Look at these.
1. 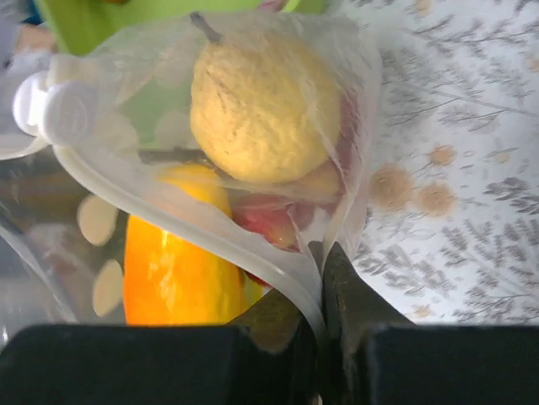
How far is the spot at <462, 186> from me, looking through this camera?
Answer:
around 33.9 centimetres
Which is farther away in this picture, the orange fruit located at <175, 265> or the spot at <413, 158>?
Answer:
the spot at <413, 158>
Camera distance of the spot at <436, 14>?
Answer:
around 34.8 centimetres
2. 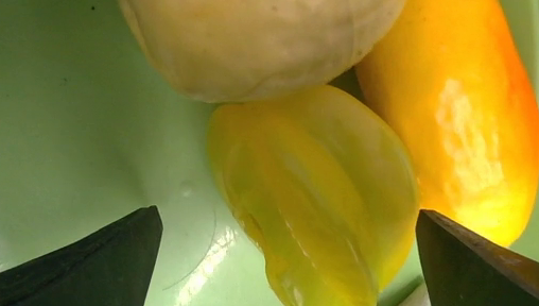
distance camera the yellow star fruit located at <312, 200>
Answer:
around 12.4 centimetres
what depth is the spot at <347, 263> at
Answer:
around 12.9 centimetres
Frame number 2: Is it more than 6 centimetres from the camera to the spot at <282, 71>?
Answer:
yes
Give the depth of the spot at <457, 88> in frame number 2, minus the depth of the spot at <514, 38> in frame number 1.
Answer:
-18.3 centimetres
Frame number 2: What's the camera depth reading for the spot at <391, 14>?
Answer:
around 10.1 centimetres
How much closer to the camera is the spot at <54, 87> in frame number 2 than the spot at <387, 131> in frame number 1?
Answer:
23.7 centimetres
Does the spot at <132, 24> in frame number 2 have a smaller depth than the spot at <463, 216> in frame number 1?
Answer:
yes
